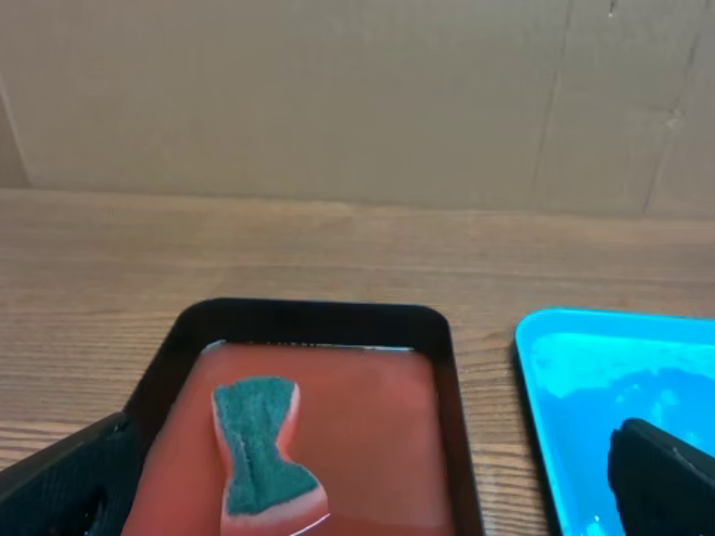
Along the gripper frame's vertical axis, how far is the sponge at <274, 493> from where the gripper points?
0.127 metres down
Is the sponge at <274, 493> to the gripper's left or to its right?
left
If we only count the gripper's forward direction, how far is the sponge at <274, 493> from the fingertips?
0.090 metres
